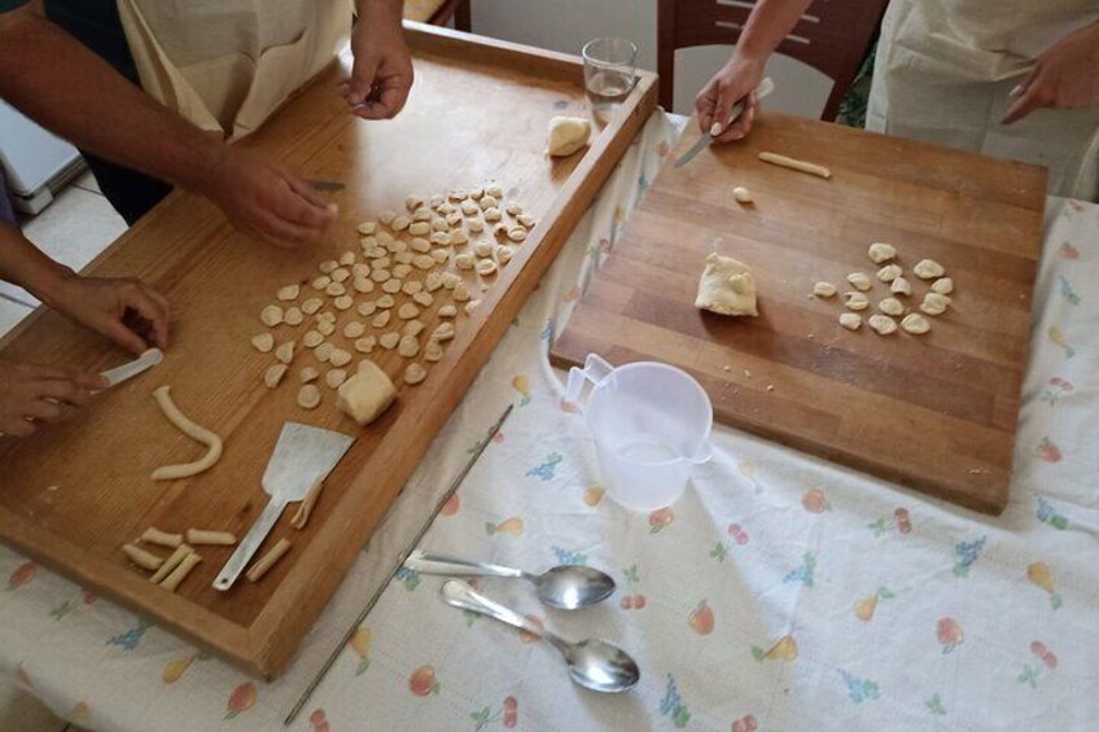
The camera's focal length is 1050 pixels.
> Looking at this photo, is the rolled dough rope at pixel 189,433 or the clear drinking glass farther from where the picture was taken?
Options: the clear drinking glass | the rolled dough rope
the clear drinking glass
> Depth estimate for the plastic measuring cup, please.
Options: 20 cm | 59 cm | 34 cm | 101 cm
101 cm
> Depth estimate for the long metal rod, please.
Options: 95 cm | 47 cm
95 cm
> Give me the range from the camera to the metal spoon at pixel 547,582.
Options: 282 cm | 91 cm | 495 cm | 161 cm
91 cm
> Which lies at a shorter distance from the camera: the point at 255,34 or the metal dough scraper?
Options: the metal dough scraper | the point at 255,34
the metal dough scraper
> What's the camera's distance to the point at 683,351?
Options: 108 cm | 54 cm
108 cm
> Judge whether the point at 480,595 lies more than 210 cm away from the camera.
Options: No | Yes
No
